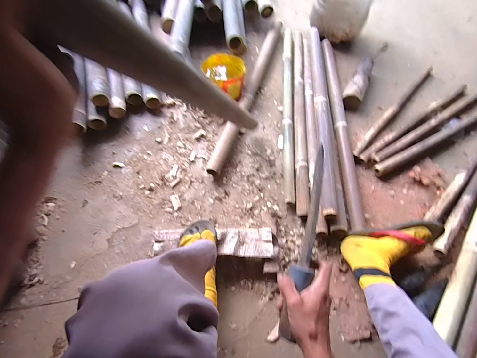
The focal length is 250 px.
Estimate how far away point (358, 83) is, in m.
0.968
